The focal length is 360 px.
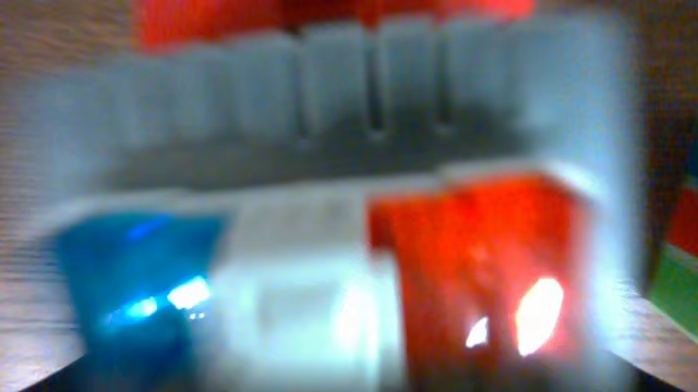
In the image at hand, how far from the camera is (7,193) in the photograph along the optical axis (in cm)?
9.7

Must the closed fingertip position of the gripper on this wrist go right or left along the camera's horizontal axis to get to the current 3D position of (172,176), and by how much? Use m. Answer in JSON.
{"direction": "left", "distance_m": 0.046}

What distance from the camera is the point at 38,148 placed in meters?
0.092

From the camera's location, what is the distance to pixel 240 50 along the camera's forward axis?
8.4 cm

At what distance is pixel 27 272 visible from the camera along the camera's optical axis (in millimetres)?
105

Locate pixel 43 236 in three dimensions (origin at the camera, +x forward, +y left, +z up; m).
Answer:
(0.101, 0.089, -0.011)

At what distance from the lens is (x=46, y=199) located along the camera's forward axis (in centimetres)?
9.7

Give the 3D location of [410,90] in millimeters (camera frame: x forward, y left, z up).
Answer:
(86, -15, 26)

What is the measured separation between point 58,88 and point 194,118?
0.034 meters

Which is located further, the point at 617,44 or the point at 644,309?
the point at 644,309

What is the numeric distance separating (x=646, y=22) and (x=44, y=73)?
0.465 ft

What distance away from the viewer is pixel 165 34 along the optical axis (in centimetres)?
8.2

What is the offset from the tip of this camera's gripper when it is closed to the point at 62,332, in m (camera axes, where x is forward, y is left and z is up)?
(0.017, 0.091, -0.009)

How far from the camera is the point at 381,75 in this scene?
0.280 feet

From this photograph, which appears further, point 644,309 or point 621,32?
point 644,309

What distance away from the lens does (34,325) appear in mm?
111

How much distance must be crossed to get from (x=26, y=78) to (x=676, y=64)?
0.509 ft

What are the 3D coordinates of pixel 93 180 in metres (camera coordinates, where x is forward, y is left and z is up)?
(0.094, 0.069, 0.005)

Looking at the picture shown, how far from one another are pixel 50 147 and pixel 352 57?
0.082 m

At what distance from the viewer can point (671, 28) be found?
3.09 inches

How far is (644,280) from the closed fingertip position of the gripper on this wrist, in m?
0.085

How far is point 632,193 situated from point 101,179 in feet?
0.459

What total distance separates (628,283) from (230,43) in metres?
0.124
